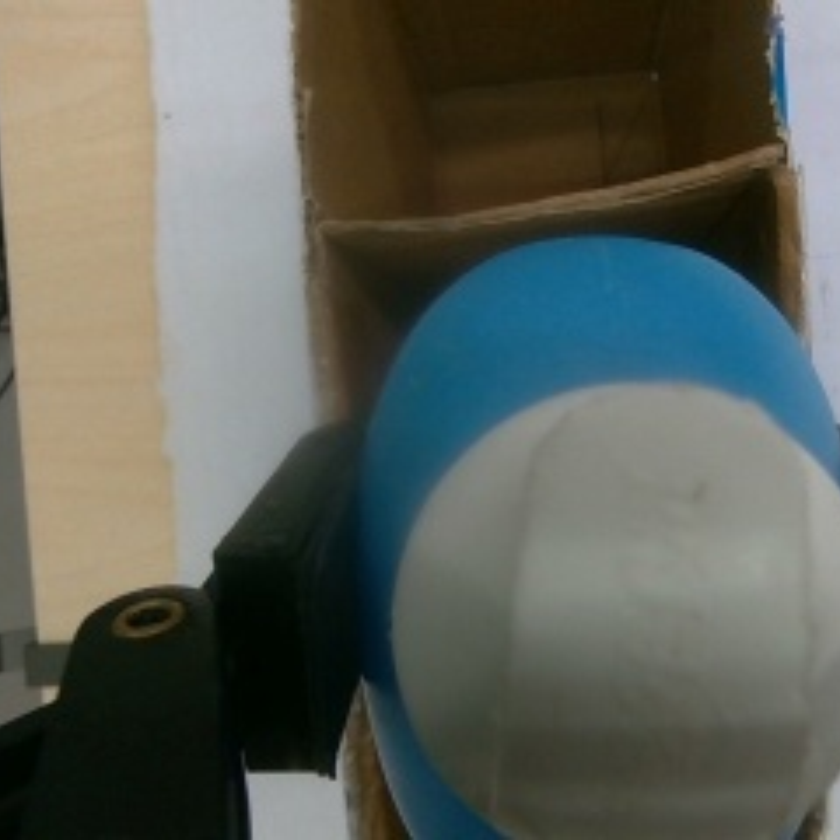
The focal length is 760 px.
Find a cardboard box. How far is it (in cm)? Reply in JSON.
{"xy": [512, 120], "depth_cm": 31.4}
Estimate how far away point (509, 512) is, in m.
0.06
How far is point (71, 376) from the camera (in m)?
0.36
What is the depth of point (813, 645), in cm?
5.7
